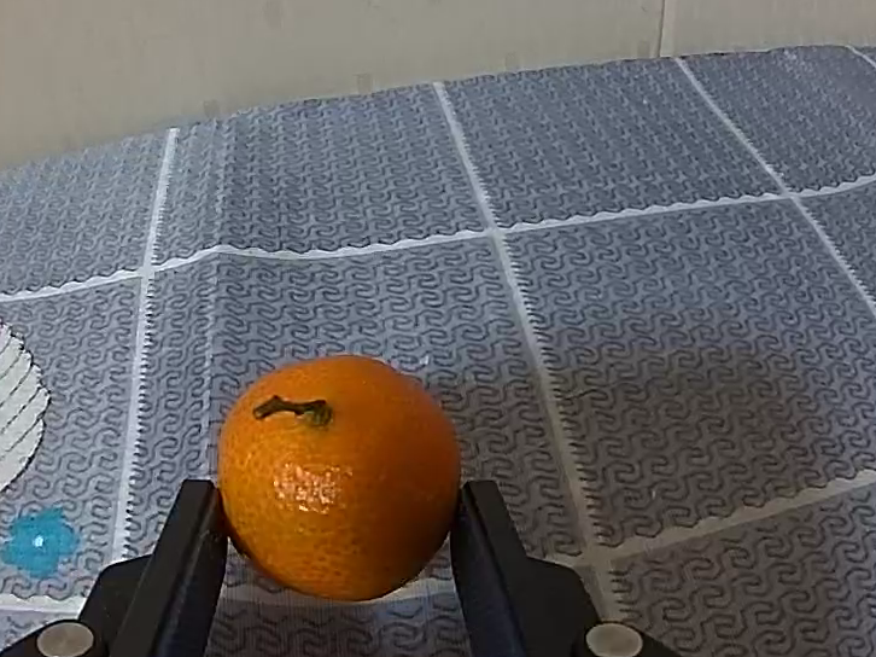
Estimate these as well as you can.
> Does the mandarin orange located at <342, 476> measure less than 0.02 m from side to side?
No.
> What is the depth value of the mandarin orange located at <342, 476>, in meters?
Approximately 0.104 m.
> Say the depth of the grey patterned cloth located at <716, 377>. (Unit: meters)
Maybe 0.164 m.
> How far apart, point to point, are the grey patterned cloth located at <716, 377> and the mandarin orange located at <342, 476>, in meters?
Looks like 0.110 m.
